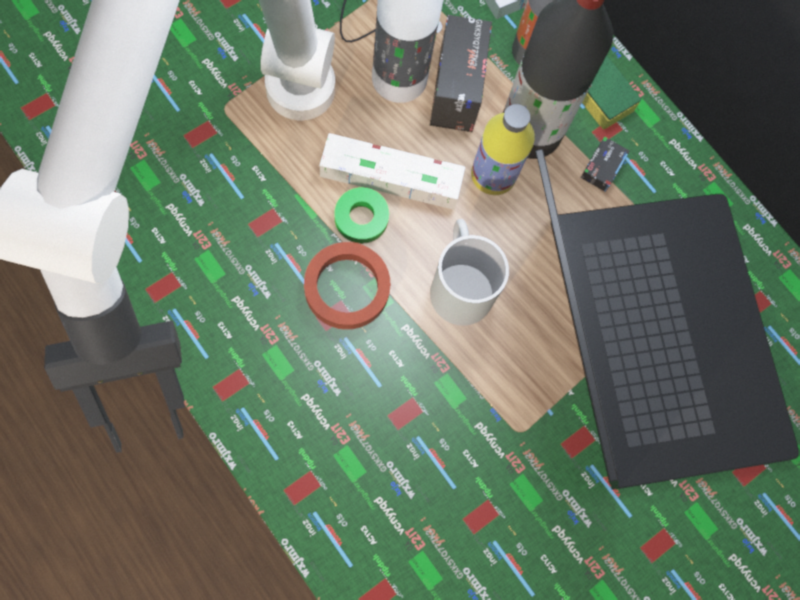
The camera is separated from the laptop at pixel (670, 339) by 1149 mm.
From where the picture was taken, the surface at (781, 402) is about 1136 mm away.
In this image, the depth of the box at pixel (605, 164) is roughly 1203 mm.
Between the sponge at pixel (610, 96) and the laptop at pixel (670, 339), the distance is 335 mm.
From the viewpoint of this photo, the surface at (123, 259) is 1144 mm away.
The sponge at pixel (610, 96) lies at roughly 1223 mm from the camera.
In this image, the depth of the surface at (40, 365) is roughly 1731 mm.
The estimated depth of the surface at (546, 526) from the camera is 1086 mm.
